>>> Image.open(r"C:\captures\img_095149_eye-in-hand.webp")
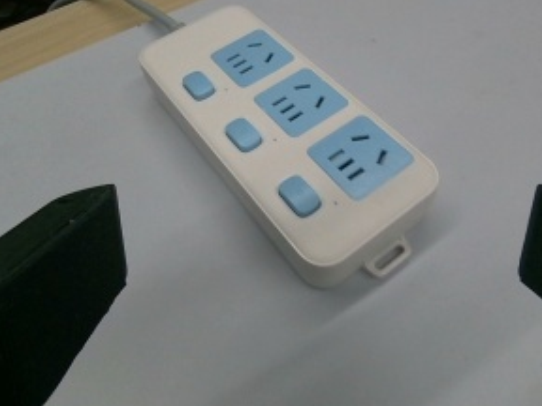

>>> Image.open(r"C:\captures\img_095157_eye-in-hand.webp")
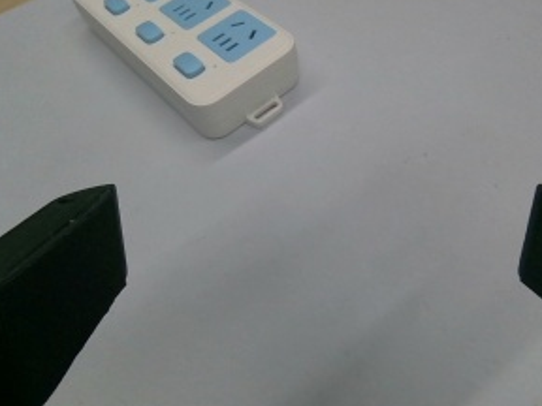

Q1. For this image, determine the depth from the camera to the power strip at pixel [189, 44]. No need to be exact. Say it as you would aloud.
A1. Twenty-three centimetres

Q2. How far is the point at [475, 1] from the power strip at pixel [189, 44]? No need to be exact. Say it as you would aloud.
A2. Nineteen centimetres

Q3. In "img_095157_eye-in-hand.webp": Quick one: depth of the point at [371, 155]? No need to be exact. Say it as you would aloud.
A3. Twenty-one centimetres

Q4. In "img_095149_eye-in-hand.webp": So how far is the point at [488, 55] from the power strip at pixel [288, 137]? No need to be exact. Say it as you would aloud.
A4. Fourteen centimetres

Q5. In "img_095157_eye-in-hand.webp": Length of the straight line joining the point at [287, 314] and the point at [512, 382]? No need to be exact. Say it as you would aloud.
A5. Nine centimetres

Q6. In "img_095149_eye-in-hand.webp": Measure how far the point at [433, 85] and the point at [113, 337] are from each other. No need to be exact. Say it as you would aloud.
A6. Twenty-one centimetres

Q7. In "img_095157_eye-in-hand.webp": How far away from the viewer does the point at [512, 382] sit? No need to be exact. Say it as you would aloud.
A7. Fifteen centimetres

